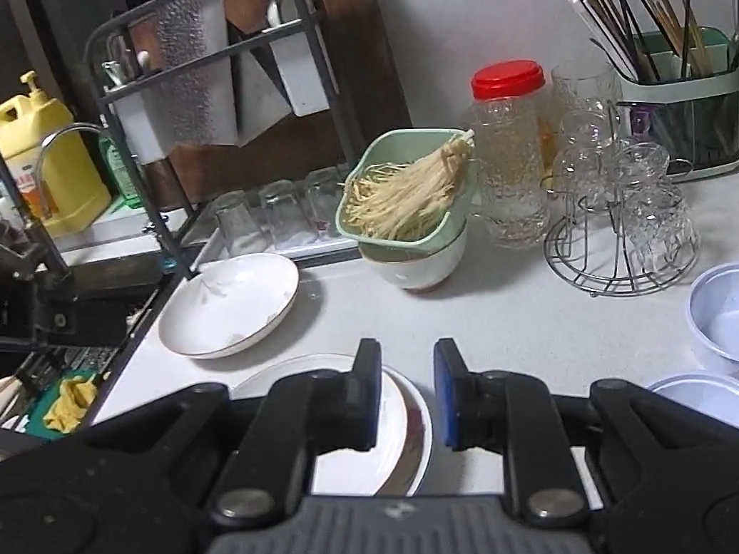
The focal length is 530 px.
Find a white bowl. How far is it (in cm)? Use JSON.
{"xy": [411, 270], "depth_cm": 51.1}
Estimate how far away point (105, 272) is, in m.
0.818
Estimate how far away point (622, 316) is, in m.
0.448
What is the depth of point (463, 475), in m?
0.356
